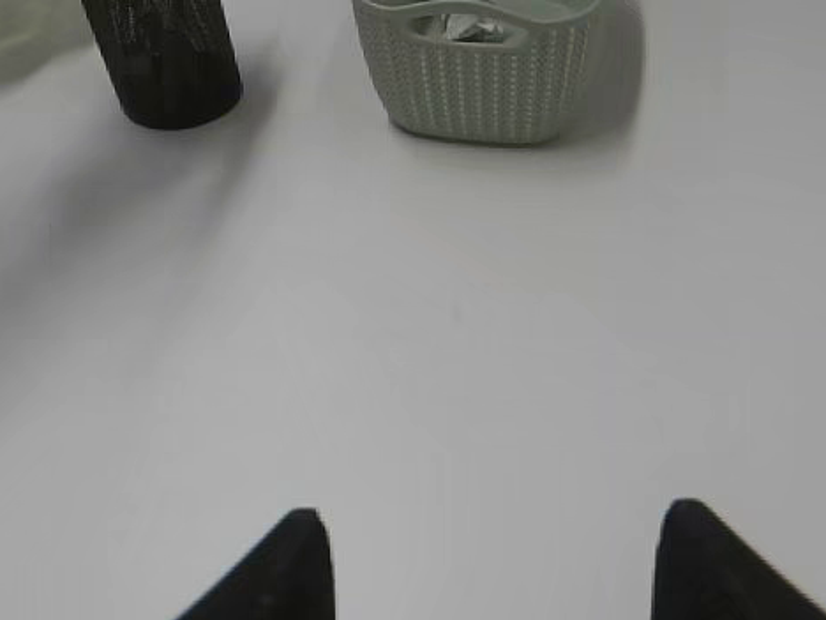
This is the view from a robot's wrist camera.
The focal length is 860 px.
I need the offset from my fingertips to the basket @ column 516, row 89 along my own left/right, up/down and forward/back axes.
Right by 18 mm; up by 26 mm; forward by 419 mm.
